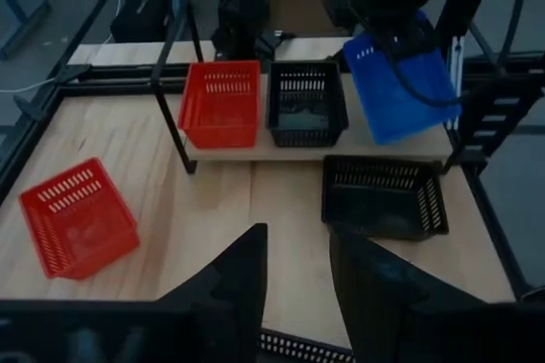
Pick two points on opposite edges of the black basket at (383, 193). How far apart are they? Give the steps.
Physical size ≈ 11.2 cm
Edges: (382, 237), (389, 160)
Apparent size = √((389 - 382)² + (237 - 160)²) = 77 px
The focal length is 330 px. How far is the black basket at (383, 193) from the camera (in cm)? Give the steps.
Distance from the camera = focal length × physical size / apparent size = 330 × 11.2 / 77 = 48.0 cm
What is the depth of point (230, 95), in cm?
58.5
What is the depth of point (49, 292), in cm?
41.9
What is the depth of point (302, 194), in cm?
50.1
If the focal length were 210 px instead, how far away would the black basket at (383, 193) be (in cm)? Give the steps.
Distance from the camera = focal length × physical size / apparent size = 210 × 11.2 / 77 = 30.5 cm
